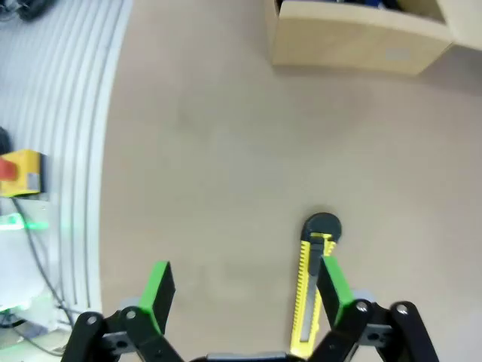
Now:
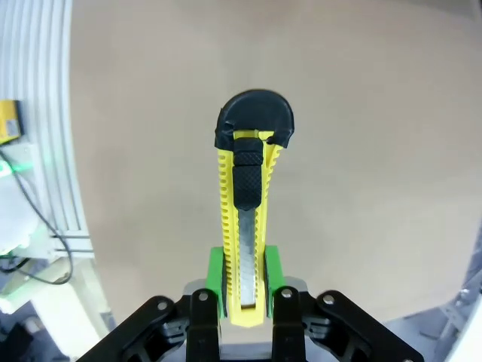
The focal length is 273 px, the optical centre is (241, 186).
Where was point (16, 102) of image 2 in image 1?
[40, 156]
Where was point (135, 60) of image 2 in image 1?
[183, 137]
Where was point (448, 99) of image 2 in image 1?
out of view
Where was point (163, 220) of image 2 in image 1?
[193, 320]
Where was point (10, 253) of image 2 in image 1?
[7, 311]
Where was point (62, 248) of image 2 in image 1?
[66, 321]
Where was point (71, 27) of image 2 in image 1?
[116, 86]
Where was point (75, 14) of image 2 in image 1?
[122, 73]
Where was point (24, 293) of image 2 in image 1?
[16, 353]
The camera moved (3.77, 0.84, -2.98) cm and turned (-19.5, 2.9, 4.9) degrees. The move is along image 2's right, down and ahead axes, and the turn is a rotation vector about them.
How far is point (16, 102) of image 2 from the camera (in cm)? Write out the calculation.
Same point in image 1: (40, 156)
Lens distortion: too large to triangulate
Depth ≈ 38.3 cm
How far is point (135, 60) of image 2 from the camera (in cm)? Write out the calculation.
Same point in image 1: (183, 137)
Lens distortion: too large to triangulate
Depth ≈ 26.1 cm
